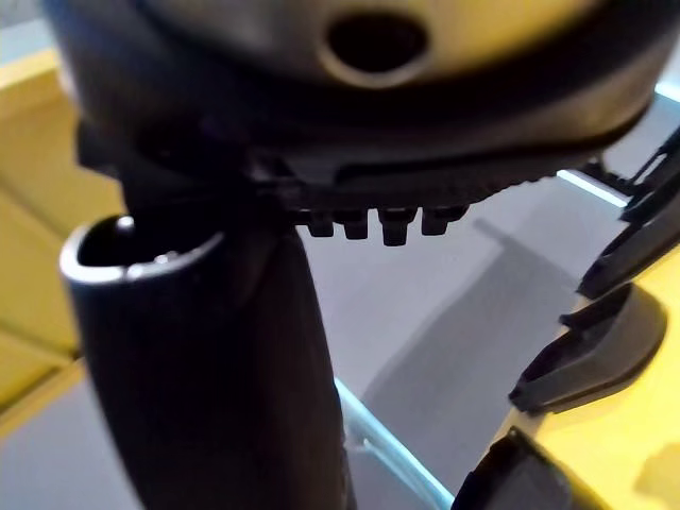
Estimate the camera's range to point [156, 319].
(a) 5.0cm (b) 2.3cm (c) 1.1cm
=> (a) 5.0cm
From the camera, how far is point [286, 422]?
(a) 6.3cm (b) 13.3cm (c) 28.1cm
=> (a) 6.3cm
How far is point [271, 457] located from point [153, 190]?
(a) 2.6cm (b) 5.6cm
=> (b) 5.6cm
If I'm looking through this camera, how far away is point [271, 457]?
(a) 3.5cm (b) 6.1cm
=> (b) 6.1cm
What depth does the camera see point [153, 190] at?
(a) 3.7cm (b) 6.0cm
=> (b) 6.0cm
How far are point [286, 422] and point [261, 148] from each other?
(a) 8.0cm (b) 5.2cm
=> (b) 5.2cm
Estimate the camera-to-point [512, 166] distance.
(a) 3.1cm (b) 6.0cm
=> (b) 6.0cm
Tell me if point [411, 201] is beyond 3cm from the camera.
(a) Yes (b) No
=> (a) Yes
